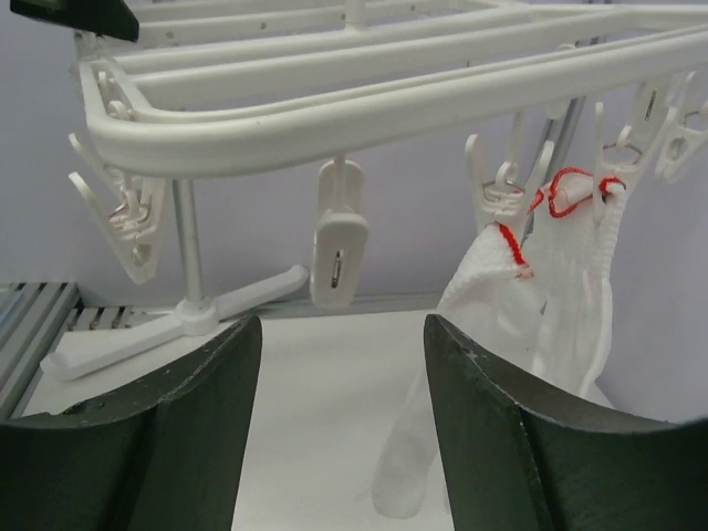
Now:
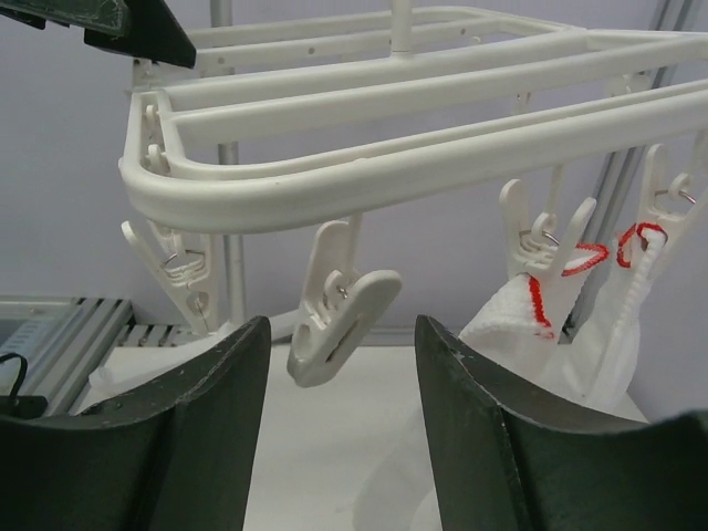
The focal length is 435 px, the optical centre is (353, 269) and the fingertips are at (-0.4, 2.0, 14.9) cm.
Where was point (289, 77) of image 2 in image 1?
[246, 48]
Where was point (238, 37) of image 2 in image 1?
[184, 12]
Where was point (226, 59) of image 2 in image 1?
[175, 33]
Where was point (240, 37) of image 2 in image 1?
[186, 12]
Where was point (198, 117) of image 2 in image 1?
[158, 79]
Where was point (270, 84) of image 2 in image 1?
[227, 55]
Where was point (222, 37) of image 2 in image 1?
[166, 12]
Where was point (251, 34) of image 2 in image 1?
[198, 10]
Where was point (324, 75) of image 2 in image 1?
[282, 43]
